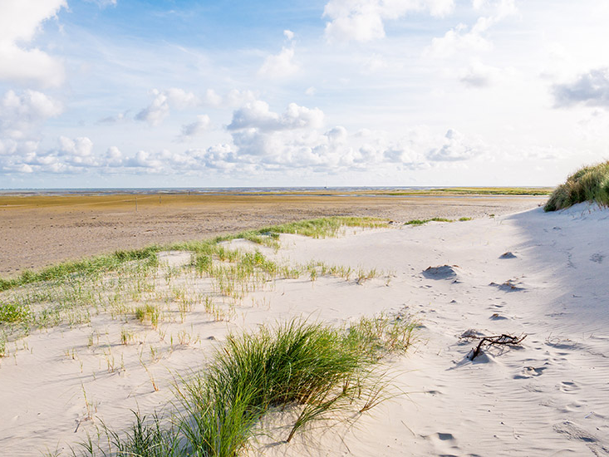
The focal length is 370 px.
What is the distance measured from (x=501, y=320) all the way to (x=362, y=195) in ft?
244

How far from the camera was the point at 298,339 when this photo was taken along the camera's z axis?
338 centimetres

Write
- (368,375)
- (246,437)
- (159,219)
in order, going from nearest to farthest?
(246,437)
(368,375)
(159,219)

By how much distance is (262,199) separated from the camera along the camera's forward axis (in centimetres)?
6537

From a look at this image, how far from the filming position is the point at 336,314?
627cm

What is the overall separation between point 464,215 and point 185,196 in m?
58.8

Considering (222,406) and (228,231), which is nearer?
(222,406)

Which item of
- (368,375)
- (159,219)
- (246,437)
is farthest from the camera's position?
(159,219)

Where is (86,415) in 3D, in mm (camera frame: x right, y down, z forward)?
(-1900, 1627, 3171)

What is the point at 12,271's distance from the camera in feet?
38.9

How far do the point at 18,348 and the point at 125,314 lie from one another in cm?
136

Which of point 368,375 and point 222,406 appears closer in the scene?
point 222,406

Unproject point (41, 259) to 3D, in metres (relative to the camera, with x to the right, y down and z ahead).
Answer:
(-10.06, 1.20, 13.87)

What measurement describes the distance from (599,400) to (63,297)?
7.65m

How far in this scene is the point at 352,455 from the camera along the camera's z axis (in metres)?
2.70

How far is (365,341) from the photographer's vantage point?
177 inches

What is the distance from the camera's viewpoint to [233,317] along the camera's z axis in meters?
5.75

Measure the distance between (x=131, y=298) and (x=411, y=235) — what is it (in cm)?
1114

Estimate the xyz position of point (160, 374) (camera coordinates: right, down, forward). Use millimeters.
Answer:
(-1510, 1531, 3839)

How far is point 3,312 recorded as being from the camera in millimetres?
5445

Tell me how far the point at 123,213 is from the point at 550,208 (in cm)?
3293

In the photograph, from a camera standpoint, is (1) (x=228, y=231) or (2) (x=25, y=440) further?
(1) (x=228, y=231)

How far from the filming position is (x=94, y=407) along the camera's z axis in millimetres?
3269
